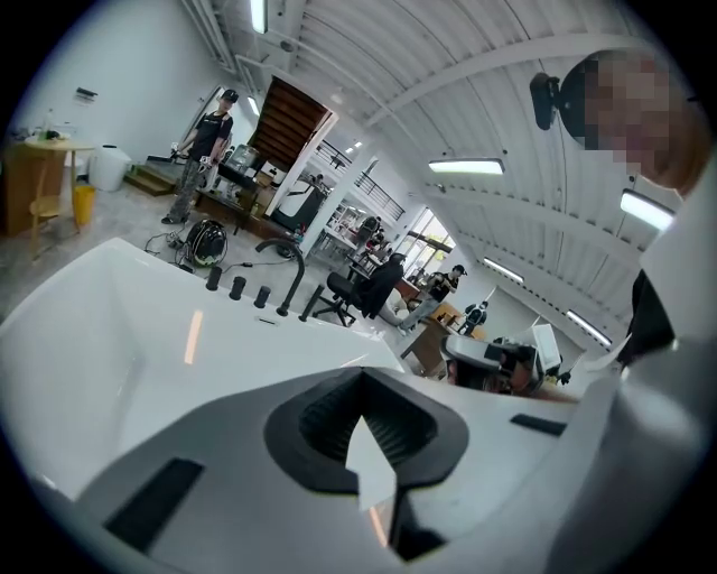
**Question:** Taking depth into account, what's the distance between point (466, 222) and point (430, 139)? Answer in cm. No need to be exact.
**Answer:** The distance is about 226 centimetres.

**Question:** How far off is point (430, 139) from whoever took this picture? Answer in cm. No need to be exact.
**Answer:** It's roughly 194 centimetres from the lens.

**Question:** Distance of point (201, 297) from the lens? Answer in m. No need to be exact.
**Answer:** About 0.45 metres.

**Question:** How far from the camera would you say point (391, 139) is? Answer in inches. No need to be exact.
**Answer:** Approximately 99 inches.

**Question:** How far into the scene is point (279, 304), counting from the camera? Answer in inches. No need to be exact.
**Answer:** 63 inches or so.

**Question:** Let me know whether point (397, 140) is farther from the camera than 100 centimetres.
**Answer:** Yep

